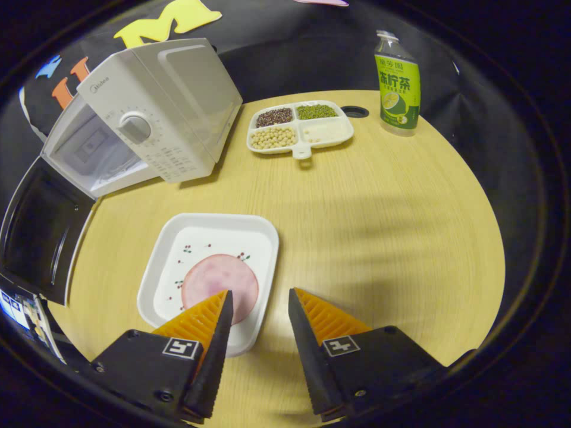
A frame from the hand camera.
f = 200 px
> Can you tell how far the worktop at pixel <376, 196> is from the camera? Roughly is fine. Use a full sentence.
The worktop at pixel <376, 196> is at a depth of 19 centimeters.
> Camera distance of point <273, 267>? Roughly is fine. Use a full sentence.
The image puts point <273, 267> at a depth of 15 centimeters.
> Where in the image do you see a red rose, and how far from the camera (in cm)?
The camera can't see the red rose from here.
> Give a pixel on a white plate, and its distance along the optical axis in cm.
<179, 238>, 20 centimeters
